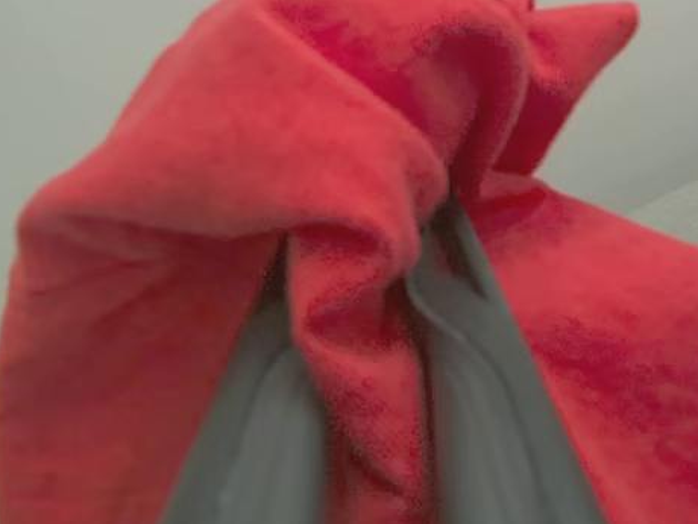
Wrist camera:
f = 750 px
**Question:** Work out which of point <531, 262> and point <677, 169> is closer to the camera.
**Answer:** point <531, 262>

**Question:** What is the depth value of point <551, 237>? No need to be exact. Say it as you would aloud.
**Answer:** eleven centimetres

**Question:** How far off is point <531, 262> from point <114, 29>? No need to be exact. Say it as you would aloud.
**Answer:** fifty-six centimetres

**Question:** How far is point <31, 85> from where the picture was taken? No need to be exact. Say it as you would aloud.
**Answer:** fifty-seven centimetres

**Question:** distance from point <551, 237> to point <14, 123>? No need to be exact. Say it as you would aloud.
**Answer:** fifty-six centimetres

